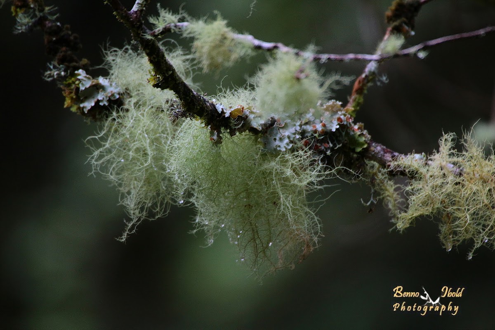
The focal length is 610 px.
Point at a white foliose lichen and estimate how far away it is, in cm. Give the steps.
Position in the image: (95, 91)
Edge pixels: (79, 86), (118, 96)
Apparent size = √((118 − 79)² + (96 − 86)²) = 40 px
Real size ≈ 1.5 cm
Depth = focal length × real size ÷ apparent size = 610 × 1.5 ÷ 40 = 22.9 cm
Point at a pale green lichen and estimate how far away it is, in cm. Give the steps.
Position in the image: (137, 136)
Edge pixels: (124, 238), (139, 53)
Apparent size = √((139 − 124)² + (238 − 53)²) = 186 px
Real size ≈ 7.3 cm
Depth = focal length × real size ÷ apparent size = 610 × 7.3 ÷ 186 = 23.9 cm
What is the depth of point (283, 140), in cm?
21.1
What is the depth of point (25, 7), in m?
0.231
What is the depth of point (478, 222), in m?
0.213
